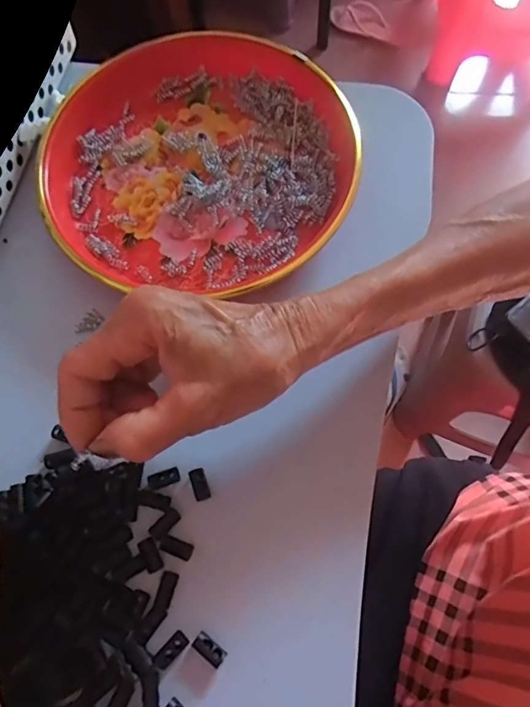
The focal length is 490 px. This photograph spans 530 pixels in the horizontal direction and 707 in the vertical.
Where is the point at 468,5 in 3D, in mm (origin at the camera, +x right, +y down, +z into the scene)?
(526, -899, 1274)

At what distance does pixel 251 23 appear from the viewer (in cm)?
145.9

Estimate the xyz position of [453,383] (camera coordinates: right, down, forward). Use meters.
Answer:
(0.309, 0.050, 0.806)

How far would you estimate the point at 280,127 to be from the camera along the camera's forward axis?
1.212 ft

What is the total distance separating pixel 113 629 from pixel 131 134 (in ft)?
1.104

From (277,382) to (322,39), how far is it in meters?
1.518

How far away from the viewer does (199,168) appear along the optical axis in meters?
0.365

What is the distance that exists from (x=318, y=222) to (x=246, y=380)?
16.8cm

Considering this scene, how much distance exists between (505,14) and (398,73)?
0.961 ft

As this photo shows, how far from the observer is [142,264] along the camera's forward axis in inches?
13.42

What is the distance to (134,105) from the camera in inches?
15.22

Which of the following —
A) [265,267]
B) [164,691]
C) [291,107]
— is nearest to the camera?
[164,691]

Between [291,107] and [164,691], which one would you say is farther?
[291,107]

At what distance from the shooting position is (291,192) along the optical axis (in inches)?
13.74

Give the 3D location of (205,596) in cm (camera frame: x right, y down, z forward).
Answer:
(-3.3, 13.5, 27.4)

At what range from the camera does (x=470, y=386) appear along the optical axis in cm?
77.7

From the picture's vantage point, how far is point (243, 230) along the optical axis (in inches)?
13.61

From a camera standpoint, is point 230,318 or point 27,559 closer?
point 230,318

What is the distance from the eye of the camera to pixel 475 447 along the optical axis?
92.0 cm

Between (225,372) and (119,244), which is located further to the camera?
(119,244)

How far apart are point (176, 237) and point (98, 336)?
150mm

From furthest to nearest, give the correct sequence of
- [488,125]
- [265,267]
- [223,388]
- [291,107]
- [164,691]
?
[488,125] → [291,107] → [265,267] → [164,691] → [223,388]

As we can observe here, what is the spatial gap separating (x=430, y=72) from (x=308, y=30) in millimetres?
372
